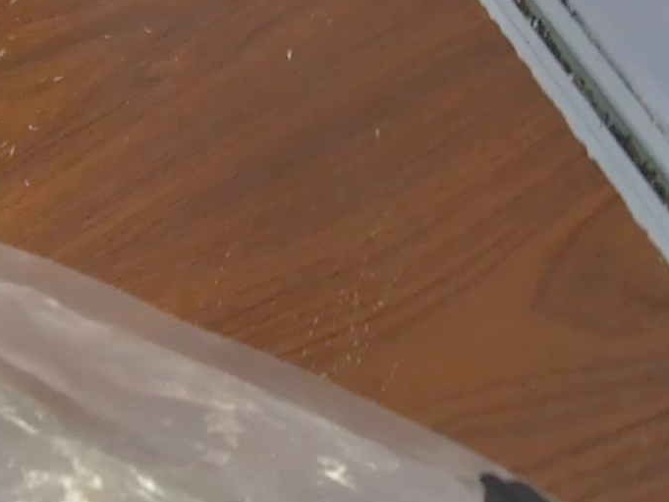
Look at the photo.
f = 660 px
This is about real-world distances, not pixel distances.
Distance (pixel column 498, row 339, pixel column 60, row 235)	18.2cm
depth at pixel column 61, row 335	27.3cm
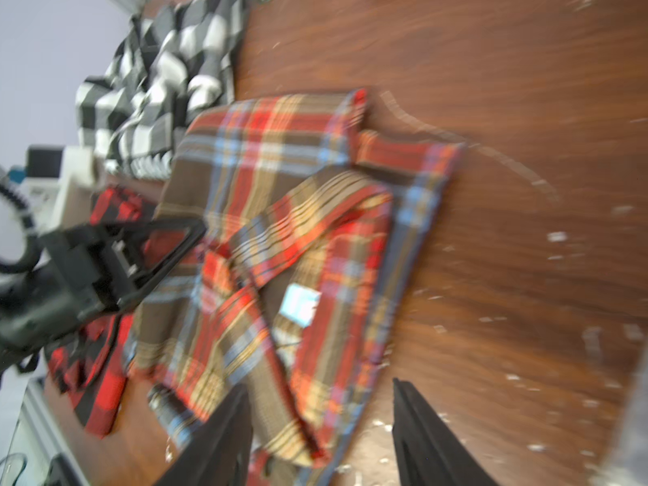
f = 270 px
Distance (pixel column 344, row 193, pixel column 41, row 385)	71.9cm
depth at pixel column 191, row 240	25.2cm
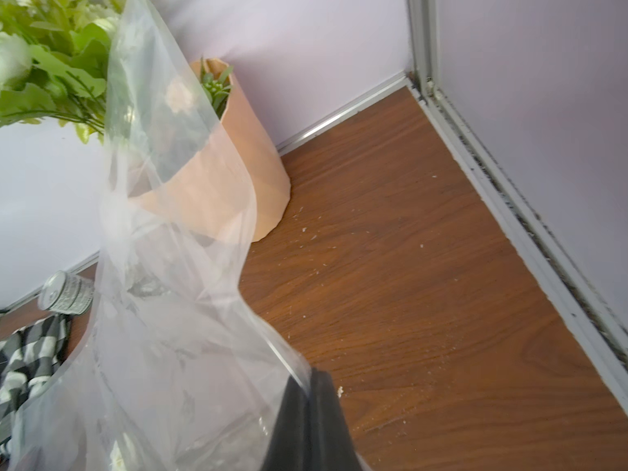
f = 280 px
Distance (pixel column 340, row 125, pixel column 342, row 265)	25.9cm
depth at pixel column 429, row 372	29.1cm
